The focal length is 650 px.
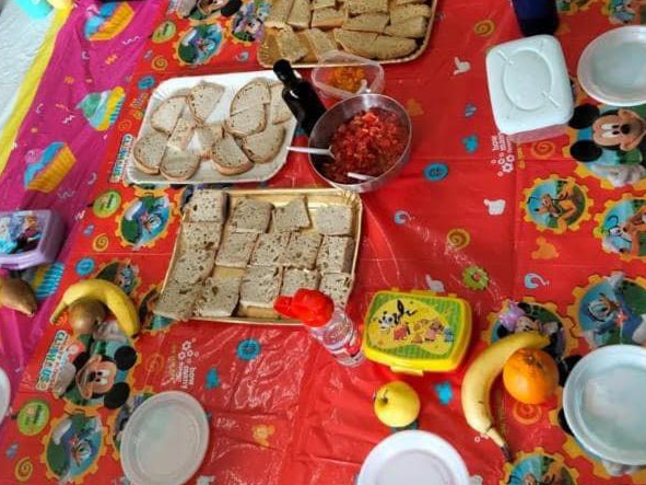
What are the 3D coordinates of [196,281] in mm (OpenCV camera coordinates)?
(-244, 75, 1254)

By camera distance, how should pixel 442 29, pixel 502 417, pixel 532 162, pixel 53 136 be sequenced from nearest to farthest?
1. pixel 502 417
2. pixel 532 162
3. pixel 442 29
4. pixel 53 136

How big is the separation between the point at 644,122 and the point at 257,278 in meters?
0.72

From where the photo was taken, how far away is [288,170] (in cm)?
133

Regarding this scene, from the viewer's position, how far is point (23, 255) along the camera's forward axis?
4.67 ft

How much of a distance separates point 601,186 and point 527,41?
0.29 metres

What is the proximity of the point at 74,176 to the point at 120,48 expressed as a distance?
1.25 ft

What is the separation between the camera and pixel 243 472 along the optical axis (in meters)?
1.06

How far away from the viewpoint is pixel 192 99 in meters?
1.47

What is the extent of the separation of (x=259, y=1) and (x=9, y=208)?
787 mm

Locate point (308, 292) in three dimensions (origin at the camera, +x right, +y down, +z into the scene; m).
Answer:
(-0.02, 0.08, 0.98)

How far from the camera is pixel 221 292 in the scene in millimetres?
1221

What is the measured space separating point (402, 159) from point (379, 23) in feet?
1.17

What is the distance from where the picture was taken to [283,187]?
1.29 meters

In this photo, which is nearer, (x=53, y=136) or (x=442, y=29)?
(x=442, y=29)

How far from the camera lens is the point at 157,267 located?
4.33ft

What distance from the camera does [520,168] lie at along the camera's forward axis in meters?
1.14

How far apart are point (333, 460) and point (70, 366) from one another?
57 centimetres

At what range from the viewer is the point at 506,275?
3.48 feet

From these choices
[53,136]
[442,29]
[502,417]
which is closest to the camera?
[502,417]

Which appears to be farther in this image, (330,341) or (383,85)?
(383,85)

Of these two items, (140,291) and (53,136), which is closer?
(140,291)

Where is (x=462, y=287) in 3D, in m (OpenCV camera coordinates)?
(0.23, 0.07, 1.08)
